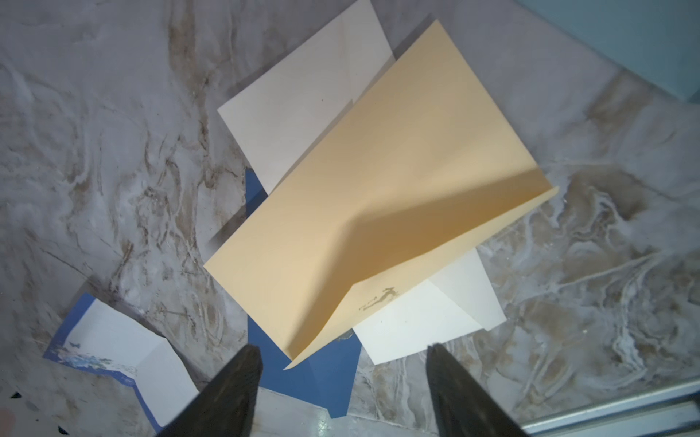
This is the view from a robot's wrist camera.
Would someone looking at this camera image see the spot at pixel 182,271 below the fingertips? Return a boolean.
false
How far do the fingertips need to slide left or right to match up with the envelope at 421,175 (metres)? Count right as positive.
0.045
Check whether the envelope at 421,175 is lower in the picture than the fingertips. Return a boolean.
false
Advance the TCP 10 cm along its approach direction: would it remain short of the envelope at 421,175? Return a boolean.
false
